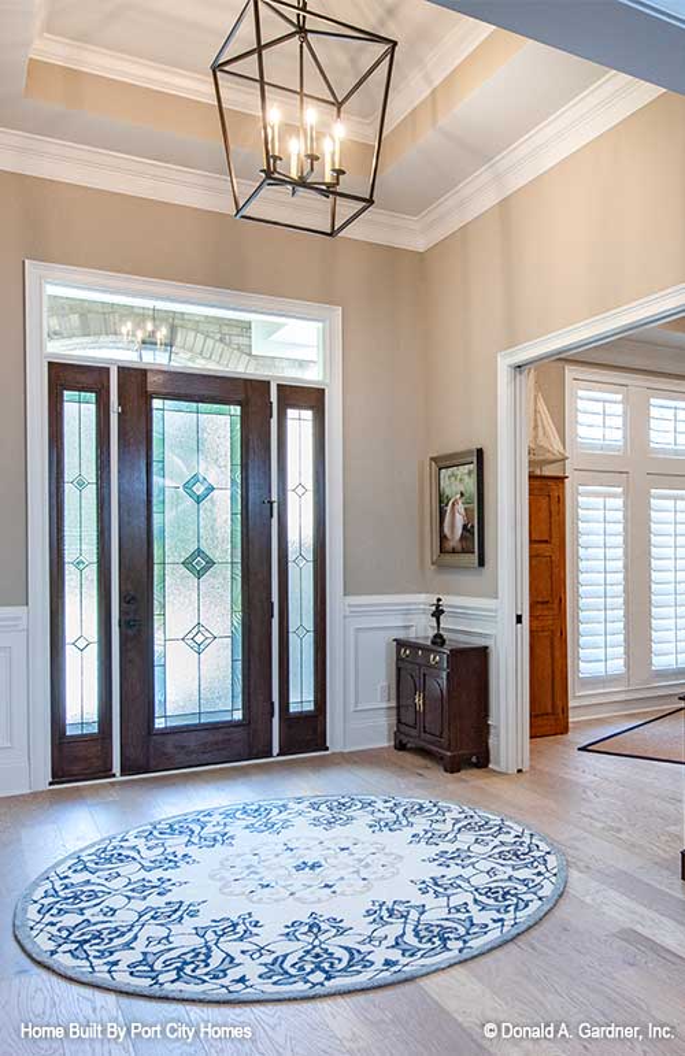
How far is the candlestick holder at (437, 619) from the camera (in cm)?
522.7
